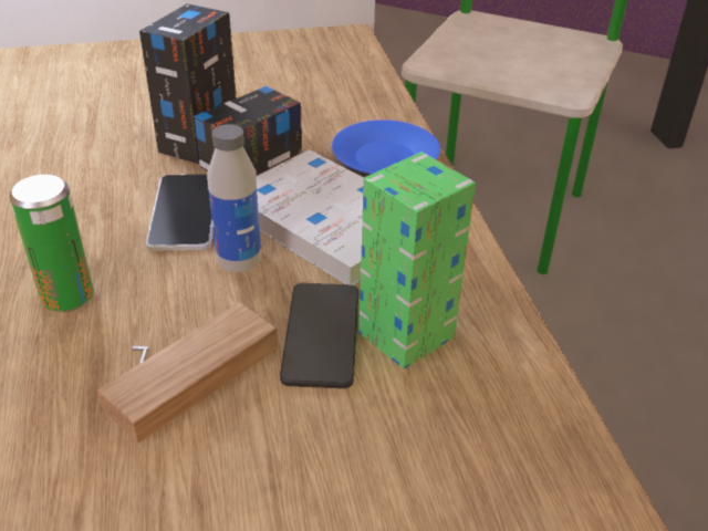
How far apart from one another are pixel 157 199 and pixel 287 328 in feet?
0.90

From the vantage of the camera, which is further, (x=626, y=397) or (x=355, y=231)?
(x=626, y=397)

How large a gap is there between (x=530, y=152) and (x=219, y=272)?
1.75m

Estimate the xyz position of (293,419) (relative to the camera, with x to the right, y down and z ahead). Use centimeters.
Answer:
(-5.3, 13.6, 70.3)

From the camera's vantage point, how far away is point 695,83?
2324 mm

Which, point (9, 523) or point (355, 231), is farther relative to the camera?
point (355, 231)

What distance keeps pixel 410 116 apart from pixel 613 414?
0.84 metres

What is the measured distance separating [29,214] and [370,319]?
327 millimetres

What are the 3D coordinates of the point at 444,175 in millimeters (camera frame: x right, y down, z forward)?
(77, -77, 682)

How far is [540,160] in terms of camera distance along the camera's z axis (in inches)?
94.14

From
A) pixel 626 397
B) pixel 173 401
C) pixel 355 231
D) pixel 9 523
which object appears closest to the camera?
pixel 9 523

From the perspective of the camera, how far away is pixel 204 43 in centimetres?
96.4

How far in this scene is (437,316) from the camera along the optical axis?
745 millimetres

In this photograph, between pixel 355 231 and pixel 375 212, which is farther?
pixel 355 231

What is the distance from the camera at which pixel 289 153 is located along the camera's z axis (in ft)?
3.40

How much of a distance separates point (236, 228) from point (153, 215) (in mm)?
152

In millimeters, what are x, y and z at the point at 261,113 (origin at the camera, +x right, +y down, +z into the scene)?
(-114, -188, 985)

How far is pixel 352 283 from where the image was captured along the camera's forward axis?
2.783ft

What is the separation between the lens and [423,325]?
2.412 feet

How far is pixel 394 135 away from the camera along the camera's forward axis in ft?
3.54

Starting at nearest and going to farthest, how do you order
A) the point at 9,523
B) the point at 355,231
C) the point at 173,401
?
the point at 9,523 < the point at 173,401 < the point at 355,231

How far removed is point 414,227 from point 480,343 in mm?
186

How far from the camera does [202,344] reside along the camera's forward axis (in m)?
0.73
